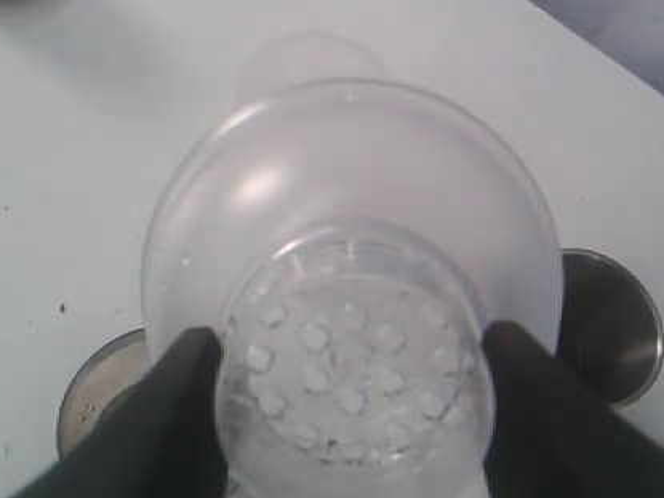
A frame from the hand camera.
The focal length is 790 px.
<question>Give the depth of the steel tumbler at 605,329 relative to the camera. Give it in cm. Roughly is fine.</question>
<answer>47cm</answer>
<question>Depth of the spot at pixel 112,489 from the viewer? Give it in cm. Roughly is fine.</question>
<answer>8cm</answer>
<question>Let me know the depth of the spot at pixel 210,95. Give it in cm. Roughly is fine.</question>
<answer>58cm</answer>
<question>distance from camera to the spot at pixel 608,92? Give it in cm. Roughly is fine.</question>
<answer>66cm</answer>
<question>How far are the steel tumbler at 605,329 and the spot at pixel 484,7 from each other? Give it in cm. Roughly is fine.</question>
<answer>32cm</answer>
